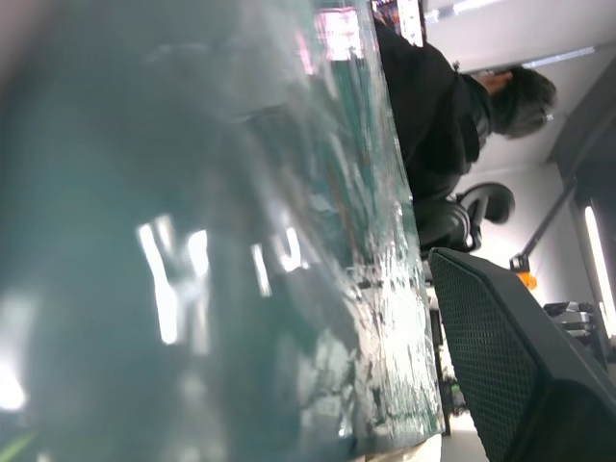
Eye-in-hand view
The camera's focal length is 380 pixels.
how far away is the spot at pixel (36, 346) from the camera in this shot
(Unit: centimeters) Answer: 6.0 cm
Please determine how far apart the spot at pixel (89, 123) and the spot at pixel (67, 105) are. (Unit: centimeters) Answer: 0.5 cm
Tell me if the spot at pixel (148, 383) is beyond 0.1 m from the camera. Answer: no
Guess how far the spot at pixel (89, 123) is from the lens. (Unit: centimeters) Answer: 7.0 cm
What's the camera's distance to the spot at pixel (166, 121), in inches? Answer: 3.0 in
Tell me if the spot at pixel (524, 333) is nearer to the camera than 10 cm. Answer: yes
